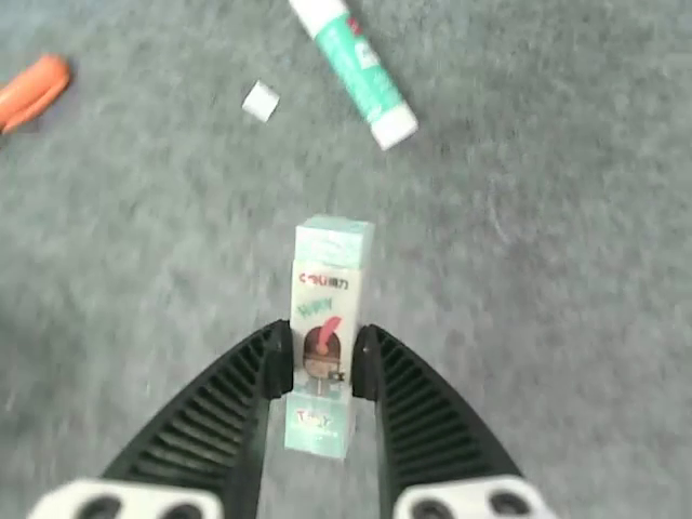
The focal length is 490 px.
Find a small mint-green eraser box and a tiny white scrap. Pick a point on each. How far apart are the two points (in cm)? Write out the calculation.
Small mint-green eraser box: at (330, 281), depth ≈ 12.2 cm
Tiny white scrap: at (261, 100), depth ≈ 24.3 cm
Offset across the image ≈ 9.1 cm
Depth offset = 24.3 - 12.2 = 12.1 cm
Distance = √(offset across the image² + depth offset²) = √(9.1² + 12.1²) = 15.1 cm
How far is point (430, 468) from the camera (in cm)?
8.5
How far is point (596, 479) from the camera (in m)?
0.271
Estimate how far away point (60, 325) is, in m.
0.260
